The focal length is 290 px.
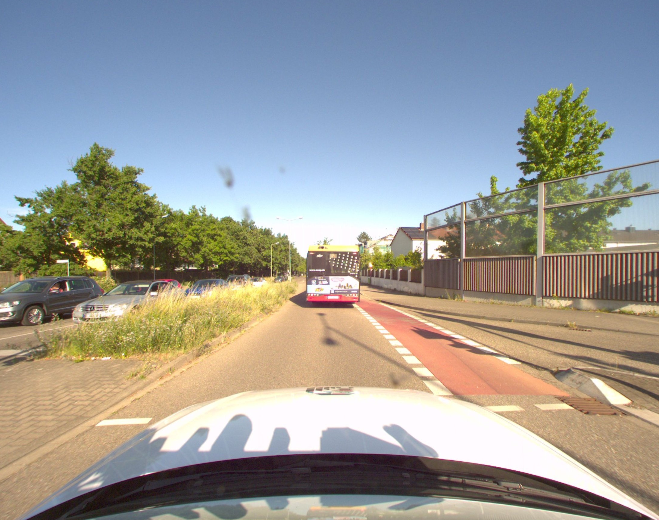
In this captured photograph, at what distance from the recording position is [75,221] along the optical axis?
24.9 metres

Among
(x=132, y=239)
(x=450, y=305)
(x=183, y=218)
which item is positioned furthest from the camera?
(x=183, y=218)

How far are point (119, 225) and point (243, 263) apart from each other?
3742 cm

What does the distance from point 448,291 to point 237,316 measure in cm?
1369

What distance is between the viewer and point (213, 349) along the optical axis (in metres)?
5.91

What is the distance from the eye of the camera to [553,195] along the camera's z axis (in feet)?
41.5

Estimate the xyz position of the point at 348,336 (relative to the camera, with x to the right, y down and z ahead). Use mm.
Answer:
(500, 1986, 7527)

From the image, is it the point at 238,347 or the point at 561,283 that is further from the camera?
the point at 561,283

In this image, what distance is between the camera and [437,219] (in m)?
19.1

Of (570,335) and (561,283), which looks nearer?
(570,335)

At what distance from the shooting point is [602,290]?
11.2m

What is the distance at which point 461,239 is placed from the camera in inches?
651

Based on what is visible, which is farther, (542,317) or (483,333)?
(542,317)

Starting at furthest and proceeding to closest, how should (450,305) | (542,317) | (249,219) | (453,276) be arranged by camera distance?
(249,219) > (453,276) > (450,305) > (542,317)

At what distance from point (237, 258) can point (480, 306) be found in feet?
165

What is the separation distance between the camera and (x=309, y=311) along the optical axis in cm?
1306

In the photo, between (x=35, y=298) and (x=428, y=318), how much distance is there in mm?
13848

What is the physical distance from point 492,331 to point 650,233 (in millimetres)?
7549

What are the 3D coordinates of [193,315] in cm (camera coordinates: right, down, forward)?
(-328, 133, 692)

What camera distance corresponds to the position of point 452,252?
17.5 meters

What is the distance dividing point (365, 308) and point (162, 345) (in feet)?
32.8

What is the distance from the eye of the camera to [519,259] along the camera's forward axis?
13.6 meters

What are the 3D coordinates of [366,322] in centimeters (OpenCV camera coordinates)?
(126, 212, 982)
